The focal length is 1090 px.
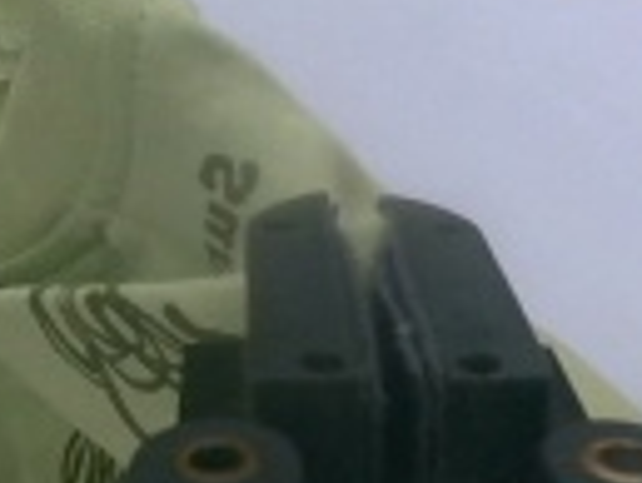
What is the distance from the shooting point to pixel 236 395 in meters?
0.08

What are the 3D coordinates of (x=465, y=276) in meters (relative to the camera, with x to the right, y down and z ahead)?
(0.012, 0.003, 0.089)

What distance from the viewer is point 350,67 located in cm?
34.2

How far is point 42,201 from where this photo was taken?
143 millimetres

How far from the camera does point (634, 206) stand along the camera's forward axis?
29.7cm

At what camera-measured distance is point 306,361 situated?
7.7cm

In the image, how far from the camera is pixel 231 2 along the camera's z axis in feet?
1.21

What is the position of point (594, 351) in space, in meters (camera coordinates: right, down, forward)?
(0.064, 0.026, 0.259)

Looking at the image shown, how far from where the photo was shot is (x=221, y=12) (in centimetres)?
36.3

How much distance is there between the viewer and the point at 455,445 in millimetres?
75

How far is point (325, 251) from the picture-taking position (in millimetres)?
93
